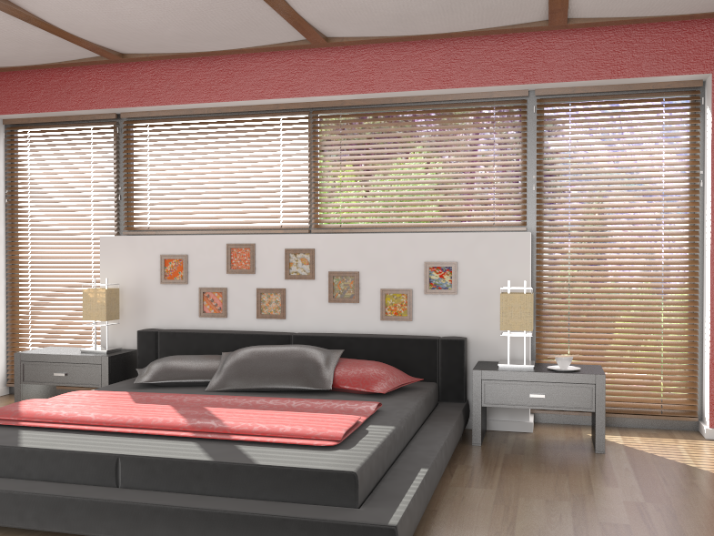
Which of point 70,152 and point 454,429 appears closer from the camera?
point 454,429

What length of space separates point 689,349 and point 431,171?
1912 millimetres

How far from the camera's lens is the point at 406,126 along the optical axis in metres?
5.38

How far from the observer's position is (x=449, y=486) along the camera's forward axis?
3714 mm

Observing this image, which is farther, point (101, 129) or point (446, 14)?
point (101, 129)

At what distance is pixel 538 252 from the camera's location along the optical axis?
513 centimetres

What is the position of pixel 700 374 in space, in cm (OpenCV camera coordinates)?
(207, 64, 496)

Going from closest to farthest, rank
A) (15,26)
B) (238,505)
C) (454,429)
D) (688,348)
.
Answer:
(238,505), (454,429), (15,26), (688,348)

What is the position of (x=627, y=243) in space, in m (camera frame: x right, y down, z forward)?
(1.65, -0.15, 5.03)

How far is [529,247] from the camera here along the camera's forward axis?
16.0 ft

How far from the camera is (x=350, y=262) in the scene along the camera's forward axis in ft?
16.8

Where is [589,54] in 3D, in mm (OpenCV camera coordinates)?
(1383, -1272, 4885)

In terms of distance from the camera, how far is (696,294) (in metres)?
4.96

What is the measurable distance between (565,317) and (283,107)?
91.1 inches

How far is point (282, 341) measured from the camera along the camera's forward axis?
5.04 meters

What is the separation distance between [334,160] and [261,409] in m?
2.26

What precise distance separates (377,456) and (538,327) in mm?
2343

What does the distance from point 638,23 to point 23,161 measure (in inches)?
171

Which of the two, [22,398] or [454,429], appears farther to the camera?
[22,398]

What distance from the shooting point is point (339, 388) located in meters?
4.38

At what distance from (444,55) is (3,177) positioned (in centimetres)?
344

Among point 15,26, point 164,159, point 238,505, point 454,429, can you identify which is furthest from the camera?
point 164,159

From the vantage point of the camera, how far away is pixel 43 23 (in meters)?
4.44
